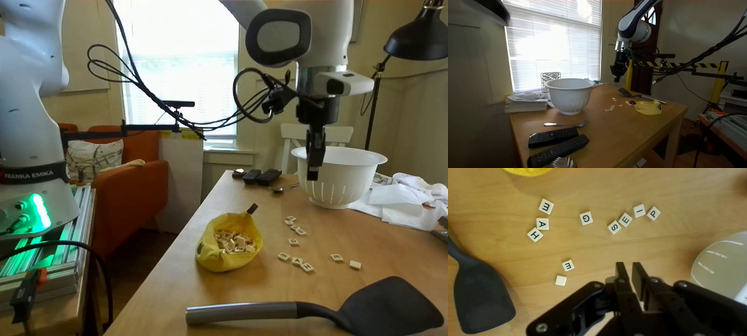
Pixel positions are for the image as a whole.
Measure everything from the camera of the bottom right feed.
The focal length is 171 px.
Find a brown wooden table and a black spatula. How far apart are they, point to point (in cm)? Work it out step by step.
Brown wooden table: pixel (597, 246), depth ≈ 31.5 cm
Black spatula: pixel (483, 296), depth ≈ 28.8 cm
Gap across the image ≈ 21.0 cm
Depth gap = 31.5 - 28.8 = 2.7 cm
Distance = √(gap across the image² + depth gap²) = √(21.0² + 2.7²) = 21.2 cm
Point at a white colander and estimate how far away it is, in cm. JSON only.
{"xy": [721, 270], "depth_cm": 24.3}
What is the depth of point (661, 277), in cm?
36.4
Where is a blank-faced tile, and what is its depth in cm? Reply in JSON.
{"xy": [561, 280], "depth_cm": 32.6}
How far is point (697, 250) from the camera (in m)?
0.35
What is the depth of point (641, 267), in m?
0.15
